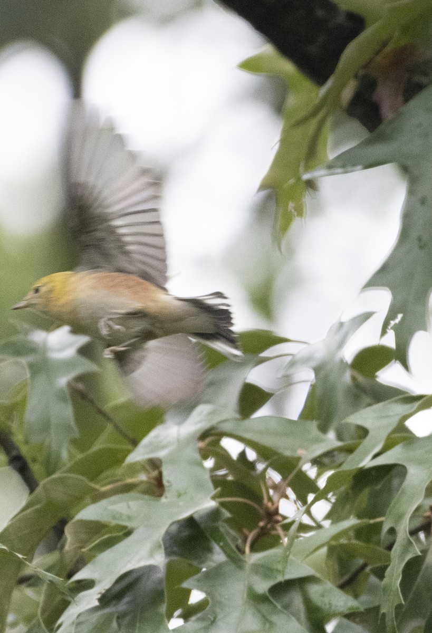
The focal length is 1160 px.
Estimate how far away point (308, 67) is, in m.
0.556
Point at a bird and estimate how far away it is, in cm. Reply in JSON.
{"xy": [126, 271], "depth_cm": 51.3}
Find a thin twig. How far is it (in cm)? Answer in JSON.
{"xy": [101, 411], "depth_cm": 56.3}
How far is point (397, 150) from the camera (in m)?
0.467
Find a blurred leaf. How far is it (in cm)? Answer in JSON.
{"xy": [289, 136], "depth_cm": 58.6}
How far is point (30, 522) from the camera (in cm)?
50.6
